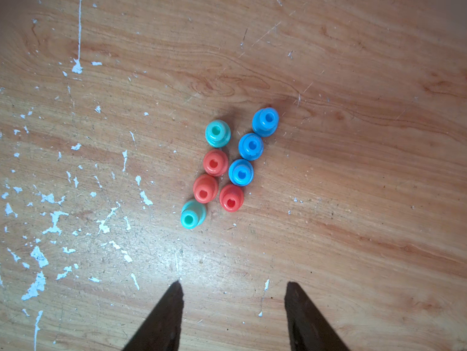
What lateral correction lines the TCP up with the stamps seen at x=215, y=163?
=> 0.8 inches left, roughly.
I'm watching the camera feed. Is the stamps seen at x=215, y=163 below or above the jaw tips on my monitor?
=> The stamps seen at x=215, y=163 appears above the jaw tips in the image.
